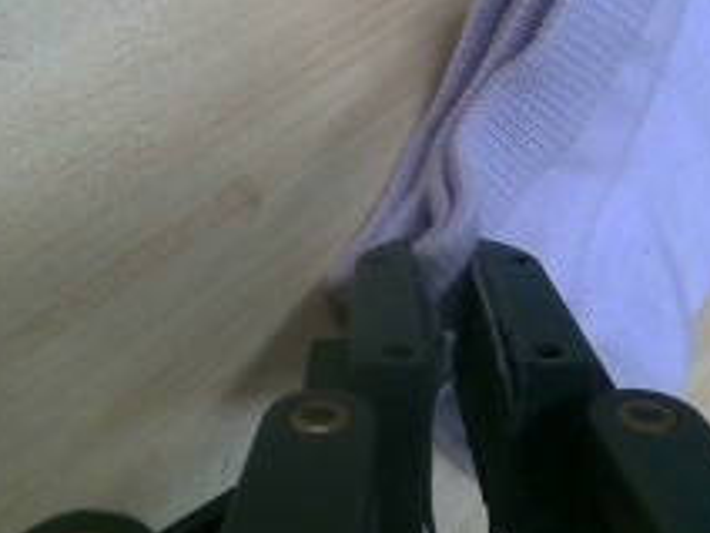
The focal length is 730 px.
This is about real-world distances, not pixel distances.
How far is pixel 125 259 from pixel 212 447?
0.028 meters

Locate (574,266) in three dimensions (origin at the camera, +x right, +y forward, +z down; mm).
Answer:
(35, 114, 0)

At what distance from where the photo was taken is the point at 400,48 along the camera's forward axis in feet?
0.368

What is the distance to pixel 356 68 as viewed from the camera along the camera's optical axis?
10.8cm

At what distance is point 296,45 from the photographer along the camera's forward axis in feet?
0.337

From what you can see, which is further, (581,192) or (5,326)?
(581,192)

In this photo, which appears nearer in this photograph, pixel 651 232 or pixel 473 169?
pixel 473 169

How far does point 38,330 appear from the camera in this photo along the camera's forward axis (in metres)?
0.086

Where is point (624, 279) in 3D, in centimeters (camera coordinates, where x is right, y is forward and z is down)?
(4.6, 12.3, 0.2)

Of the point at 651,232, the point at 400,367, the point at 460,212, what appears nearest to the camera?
the point at 400,367

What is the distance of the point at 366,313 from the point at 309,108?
36 mm

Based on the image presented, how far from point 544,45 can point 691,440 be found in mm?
59

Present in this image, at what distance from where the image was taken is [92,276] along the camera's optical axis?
8.9 centimetres

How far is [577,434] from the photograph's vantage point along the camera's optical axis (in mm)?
74

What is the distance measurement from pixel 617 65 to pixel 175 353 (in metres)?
0.079

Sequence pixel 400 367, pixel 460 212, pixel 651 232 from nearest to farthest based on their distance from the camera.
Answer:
pixel 400 367 < pixel 460 212 < pixel 651 232

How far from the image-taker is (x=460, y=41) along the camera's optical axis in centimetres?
10.3

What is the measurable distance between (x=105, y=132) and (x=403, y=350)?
46mm

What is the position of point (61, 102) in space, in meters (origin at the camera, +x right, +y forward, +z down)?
(-0.035, 0.087, -0.020)

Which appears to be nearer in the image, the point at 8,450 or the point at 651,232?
the point at 8,450

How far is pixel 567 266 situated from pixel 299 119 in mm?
47

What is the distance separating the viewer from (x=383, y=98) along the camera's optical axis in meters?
0.111

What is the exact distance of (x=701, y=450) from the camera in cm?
6.3
